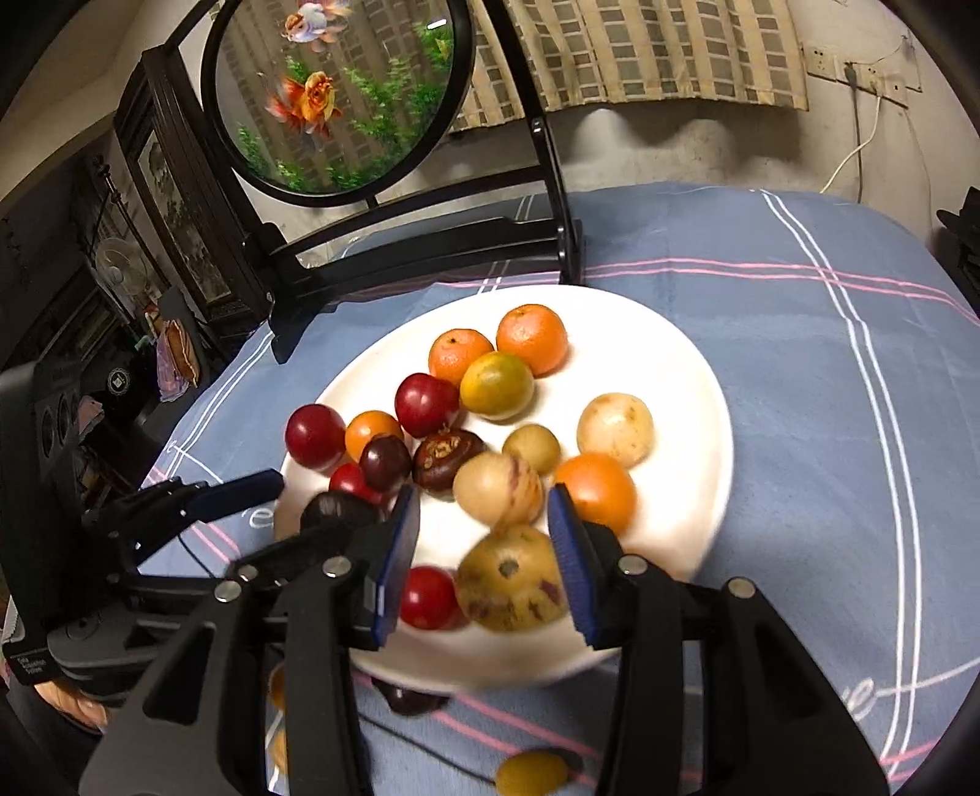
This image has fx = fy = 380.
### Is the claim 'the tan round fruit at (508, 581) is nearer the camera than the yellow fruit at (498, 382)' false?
No.

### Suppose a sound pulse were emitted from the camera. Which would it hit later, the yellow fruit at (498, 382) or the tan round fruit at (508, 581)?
The yellow fruit.

